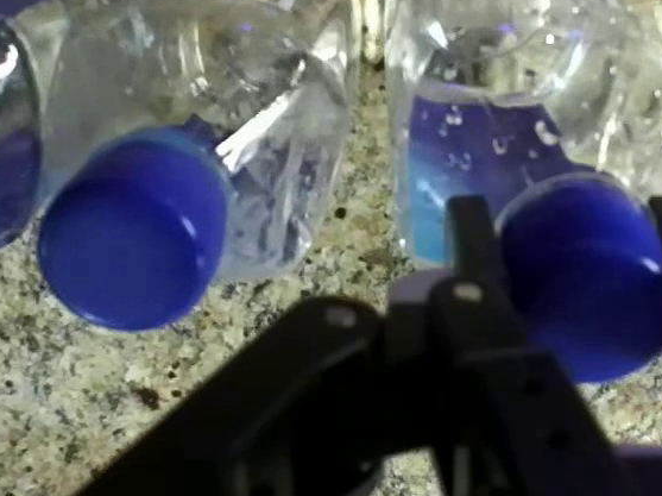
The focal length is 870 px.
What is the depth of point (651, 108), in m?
0.20
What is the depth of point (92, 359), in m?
0.36
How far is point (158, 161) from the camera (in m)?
0.15
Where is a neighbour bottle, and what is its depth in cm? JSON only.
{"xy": [188, 212], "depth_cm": 14.8}
